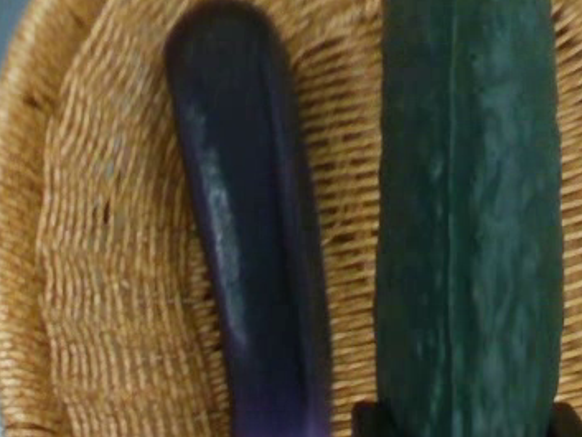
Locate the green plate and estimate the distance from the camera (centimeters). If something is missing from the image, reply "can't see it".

can't see it

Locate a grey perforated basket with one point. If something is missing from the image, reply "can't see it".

can't see it

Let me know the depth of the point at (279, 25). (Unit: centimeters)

About 34.1 centimeters.

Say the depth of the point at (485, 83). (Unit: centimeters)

About 15.8 centimeters.

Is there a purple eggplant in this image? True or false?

True.

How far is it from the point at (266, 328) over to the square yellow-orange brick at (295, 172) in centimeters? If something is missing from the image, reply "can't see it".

can't see it

